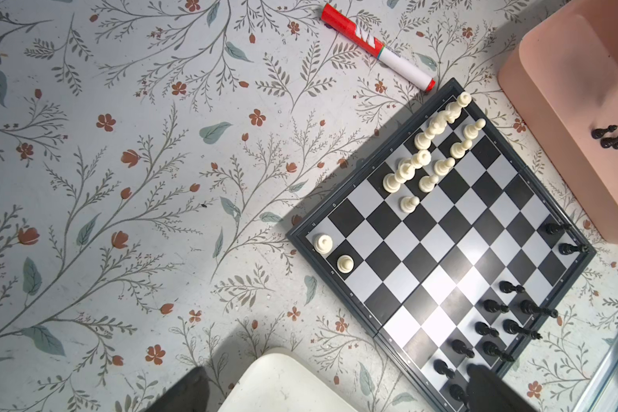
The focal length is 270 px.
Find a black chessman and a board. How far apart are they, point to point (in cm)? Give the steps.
Black chessman: pixel (512, 326), depth ≈ 27.2 cm
Board: pixel (436, 256), depth ≈ 27.3 cm
Offset across the image ≈ 10.3 cm
Depth offset = 27.3 − 27.2 = 0.1 cm
Total distance = √(offset across the image² + depth offset²) = √(10.3² + 0.1²) = 10.3 cm
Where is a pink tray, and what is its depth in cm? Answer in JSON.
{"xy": [580, 65], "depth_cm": 34.8}
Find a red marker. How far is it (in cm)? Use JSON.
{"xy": [333, 17], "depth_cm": 29.0}
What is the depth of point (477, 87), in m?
0.325
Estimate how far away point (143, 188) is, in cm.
25.6
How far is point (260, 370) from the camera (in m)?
0.254
